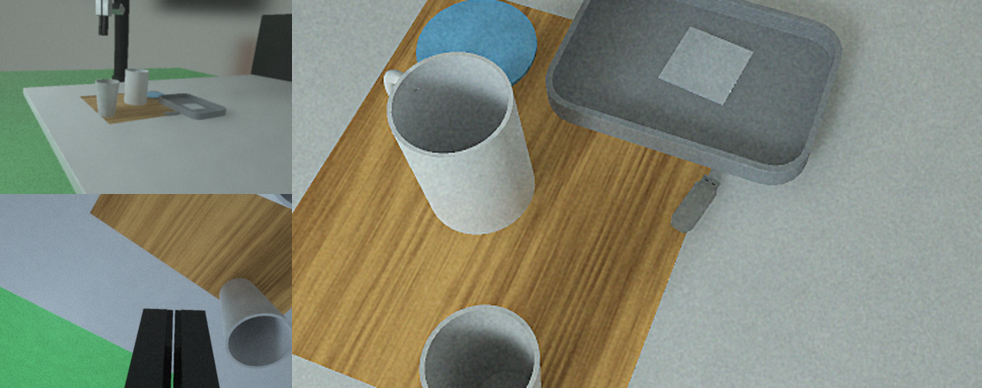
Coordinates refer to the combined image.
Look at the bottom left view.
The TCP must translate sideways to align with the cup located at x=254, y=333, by 9.7 cm right.
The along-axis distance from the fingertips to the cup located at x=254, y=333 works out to 17.5 cm.
